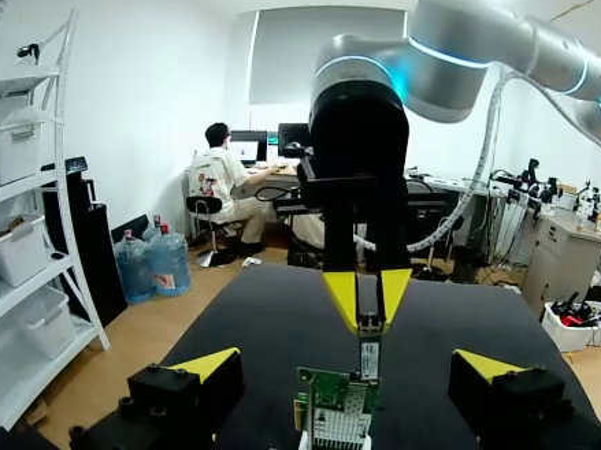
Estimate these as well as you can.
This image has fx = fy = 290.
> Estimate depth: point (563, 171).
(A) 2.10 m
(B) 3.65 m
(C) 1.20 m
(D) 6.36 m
A
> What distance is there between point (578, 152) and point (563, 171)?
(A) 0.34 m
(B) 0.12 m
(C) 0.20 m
A
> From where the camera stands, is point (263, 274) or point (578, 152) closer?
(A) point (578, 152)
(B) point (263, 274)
B
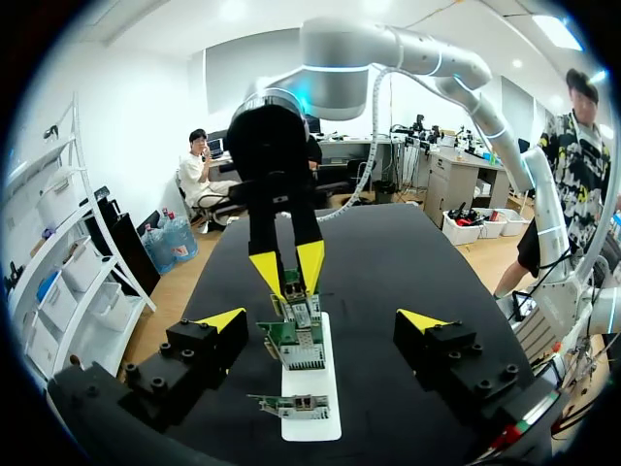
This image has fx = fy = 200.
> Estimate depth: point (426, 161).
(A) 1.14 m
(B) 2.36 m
B
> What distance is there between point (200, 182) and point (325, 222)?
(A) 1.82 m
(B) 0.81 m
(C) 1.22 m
A
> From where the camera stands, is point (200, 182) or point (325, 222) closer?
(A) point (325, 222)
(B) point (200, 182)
A
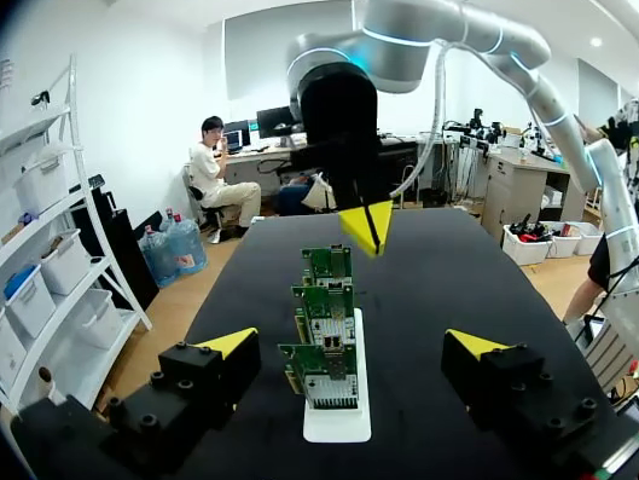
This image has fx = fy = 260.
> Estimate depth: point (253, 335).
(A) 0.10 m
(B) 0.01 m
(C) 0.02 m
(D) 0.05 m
A
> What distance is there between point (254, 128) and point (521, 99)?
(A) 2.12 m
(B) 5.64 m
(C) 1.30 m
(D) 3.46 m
D
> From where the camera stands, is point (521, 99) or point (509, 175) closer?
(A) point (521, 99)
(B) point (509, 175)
B
